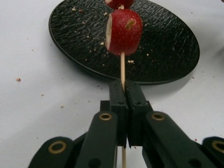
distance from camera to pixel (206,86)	7.9in
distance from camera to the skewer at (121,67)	4.0in
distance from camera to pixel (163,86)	7.3in
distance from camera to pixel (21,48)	7.2in
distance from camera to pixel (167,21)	10.0in
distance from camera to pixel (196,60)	7.6in
